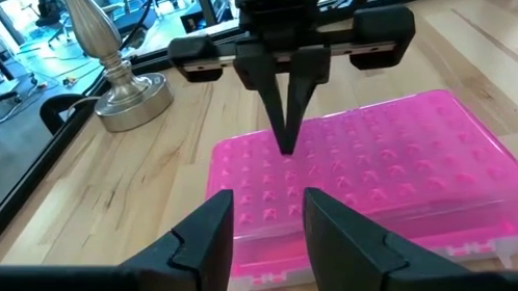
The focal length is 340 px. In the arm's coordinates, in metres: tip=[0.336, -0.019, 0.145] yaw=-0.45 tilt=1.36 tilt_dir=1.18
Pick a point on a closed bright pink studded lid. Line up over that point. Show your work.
Closed bright pink studded lid: at (373, 168)
Spot straight below the gripper: below the image
Offset right in the image ≈ 0.059 m
Offset up in the image ≈ 0.098 m
Image right, in the arm's axes = (cos(yaw), sin(yaw)) = (cos(-0.45), sin(-0.45)) = (0.900, -0.435)
Image up, in the arm's axes = (-sin(yaw), cos(yaw)) = (0.435, 0.900)
Move = offset right × image right + offset up × image up = 0.059 × (0.900, -0.435) + 0.098 × (0.435, 0.900) = (0.096, 0.063) m
Target = tip + move = (0.336, -0.019) + (0.096, 0.063) = (0.432, 0.044) m
Distance to move = √(0.096² + 0.063²) = 0.115 m
Already lined up (within 0.02 m)? 0.115 ≥ 0.02, so no
